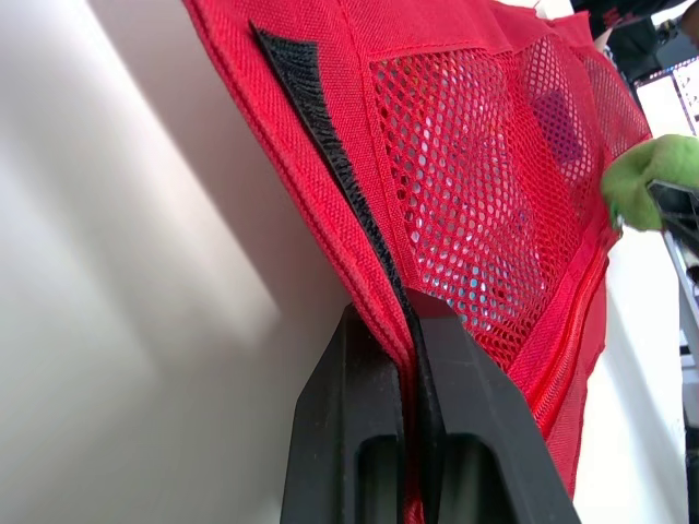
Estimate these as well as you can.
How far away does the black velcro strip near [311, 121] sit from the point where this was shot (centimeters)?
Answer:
Roughly 7.4 cm.
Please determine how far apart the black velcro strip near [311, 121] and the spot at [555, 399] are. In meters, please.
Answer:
I'd say 0.108 m.
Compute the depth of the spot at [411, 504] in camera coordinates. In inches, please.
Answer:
It's roughly 2.6 in from the lens.
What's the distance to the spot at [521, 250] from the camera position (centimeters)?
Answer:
It's about 13.6 cm away.
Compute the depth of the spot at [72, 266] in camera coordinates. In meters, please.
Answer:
The depth is 0.068 m.
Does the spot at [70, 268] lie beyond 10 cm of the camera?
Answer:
nope
